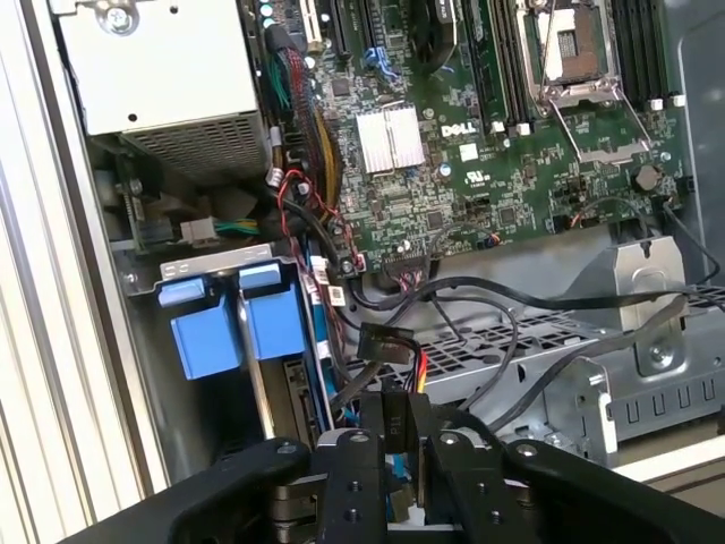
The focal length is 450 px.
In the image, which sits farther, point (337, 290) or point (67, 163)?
point (337, 290)

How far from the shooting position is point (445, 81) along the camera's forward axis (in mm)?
328

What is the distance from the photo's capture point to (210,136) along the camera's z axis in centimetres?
19.1

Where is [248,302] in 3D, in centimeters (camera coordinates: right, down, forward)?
(-4.7, 1.0, 18.3)

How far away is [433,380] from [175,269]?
0.156 m

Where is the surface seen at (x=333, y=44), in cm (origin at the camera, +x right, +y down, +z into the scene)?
(-2.1, -16.4, 31.3)

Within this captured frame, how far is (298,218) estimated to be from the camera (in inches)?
10.61

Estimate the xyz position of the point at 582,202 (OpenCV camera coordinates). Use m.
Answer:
(0.174, -0.060, 0.353)

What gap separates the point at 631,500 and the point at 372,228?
258mm

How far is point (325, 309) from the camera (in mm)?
266

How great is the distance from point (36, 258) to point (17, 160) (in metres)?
0.069

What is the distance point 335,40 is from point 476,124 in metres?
0.118

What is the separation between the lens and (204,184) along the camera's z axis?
292 millimetres

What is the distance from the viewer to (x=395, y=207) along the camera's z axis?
32.8cm

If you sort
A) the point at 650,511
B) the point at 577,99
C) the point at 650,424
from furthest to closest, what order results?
1. the point at 577,99
2. the point at 650,424
3. the point at 650,511

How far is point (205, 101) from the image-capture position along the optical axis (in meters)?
0.168

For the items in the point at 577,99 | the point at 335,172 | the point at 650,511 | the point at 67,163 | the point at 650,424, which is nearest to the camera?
the point at 650,511

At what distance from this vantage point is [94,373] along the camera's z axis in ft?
1.078

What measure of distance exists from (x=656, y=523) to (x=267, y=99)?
289 millimetres

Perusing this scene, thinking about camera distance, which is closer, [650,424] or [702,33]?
[650,424]

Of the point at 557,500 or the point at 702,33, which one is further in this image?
the point at 702,33

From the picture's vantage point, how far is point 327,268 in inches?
11.14

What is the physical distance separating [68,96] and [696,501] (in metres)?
0.318
